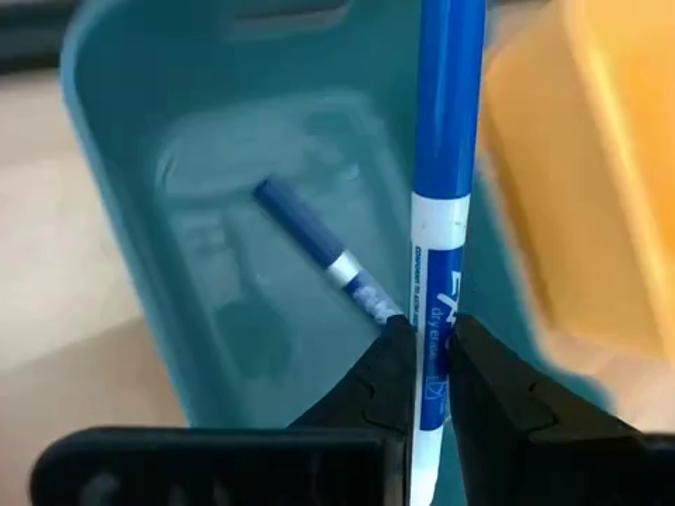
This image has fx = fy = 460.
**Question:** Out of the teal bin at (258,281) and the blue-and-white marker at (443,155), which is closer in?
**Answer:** the blue-and-white marker

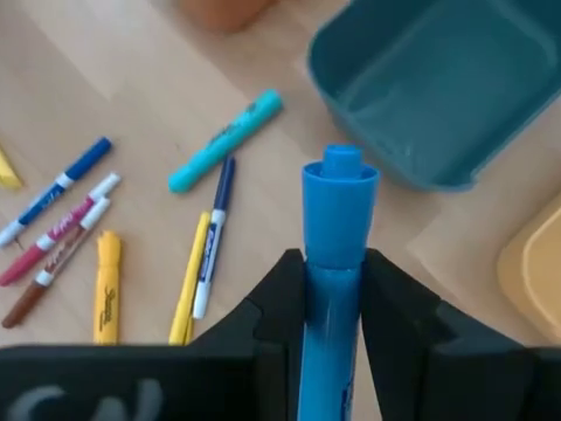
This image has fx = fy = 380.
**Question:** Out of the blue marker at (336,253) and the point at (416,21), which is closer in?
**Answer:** the blue marker at (336,253)

